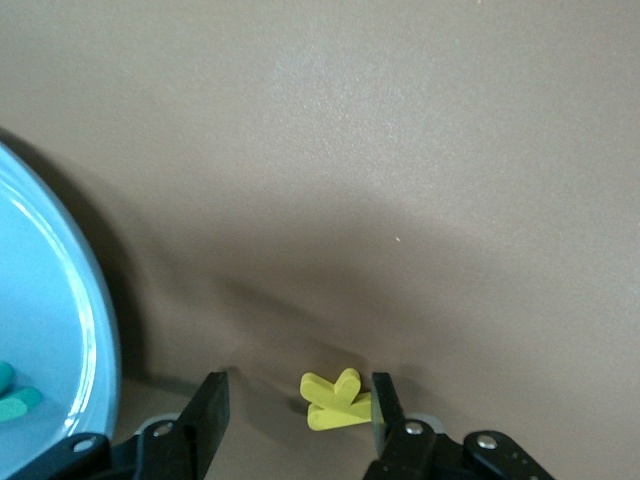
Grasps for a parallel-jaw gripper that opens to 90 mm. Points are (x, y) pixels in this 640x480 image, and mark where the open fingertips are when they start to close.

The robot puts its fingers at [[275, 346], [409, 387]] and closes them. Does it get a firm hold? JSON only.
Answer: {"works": false, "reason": "slips"}

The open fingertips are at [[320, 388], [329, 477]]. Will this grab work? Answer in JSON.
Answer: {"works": false, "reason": "finger_hits_object"}

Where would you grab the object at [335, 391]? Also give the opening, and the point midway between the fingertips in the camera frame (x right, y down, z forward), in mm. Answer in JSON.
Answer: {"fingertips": [[277, 401], [390, 391]], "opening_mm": 47, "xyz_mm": [4, 63, 159]}

